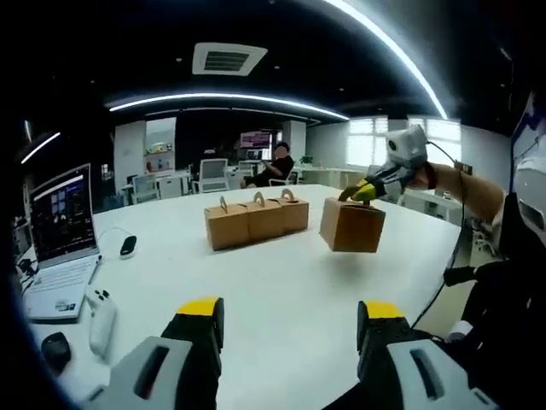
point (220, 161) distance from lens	247 cm
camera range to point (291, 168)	264 cm
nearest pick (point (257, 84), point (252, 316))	point (252, 316)
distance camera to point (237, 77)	248 cm
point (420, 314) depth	20 cm
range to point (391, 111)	367 cm
